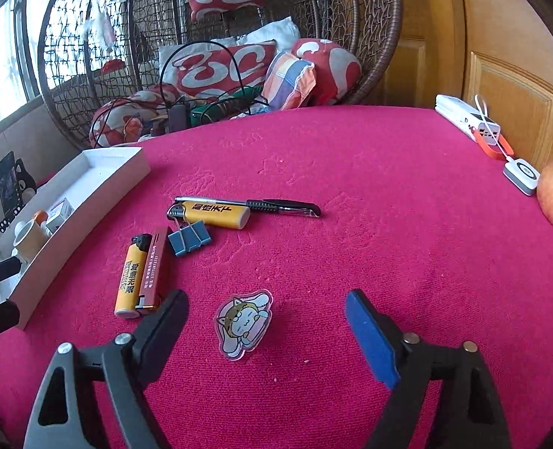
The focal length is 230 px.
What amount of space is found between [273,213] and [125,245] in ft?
0.492

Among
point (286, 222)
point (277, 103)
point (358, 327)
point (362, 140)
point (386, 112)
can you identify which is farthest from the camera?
point (277, 103)

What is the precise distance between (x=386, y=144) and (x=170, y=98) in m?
0.661

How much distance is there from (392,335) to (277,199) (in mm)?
147

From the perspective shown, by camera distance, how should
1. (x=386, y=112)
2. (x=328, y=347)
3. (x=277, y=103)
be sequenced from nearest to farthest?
1. (x=328, y=347)
2. (x=386, y=112)
3. (x=277, y=103)

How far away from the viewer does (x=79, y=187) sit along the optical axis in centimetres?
30.9

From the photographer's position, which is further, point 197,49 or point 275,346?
point 197,49

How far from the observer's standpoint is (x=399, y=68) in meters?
0.490

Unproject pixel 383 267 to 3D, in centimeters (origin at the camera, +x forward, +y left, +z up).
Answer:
(14.5, -7.4, -2.9)

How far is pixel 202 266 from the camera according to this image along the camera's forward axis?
167 mm

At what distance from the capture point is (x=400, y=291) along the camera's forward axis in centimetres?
13.0

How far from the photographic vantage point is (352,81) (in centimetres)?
35.9

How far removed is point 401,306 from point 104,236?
0.288m

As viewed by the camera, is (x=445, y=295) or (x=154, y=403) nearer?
(x=154, y=403)

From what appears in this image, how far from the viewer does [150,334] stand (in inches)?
2.67

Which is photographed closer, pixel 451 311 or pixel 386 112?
pixel 451 311

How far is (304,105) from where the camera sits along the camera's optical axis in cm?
37.6

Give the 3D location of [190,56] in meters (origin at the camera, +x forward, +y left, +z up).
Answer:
(0.628, 0.306, 0.613)

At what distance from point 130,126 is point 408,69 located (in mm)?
737

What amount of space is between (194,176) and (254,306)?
192 mm

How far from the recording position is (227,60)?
64.1cm

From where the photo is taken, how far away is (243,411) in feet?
0.304

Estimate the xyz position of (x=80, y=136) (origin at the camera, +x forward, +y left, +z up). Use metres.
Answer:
(0.422, 0.528, 0.244)
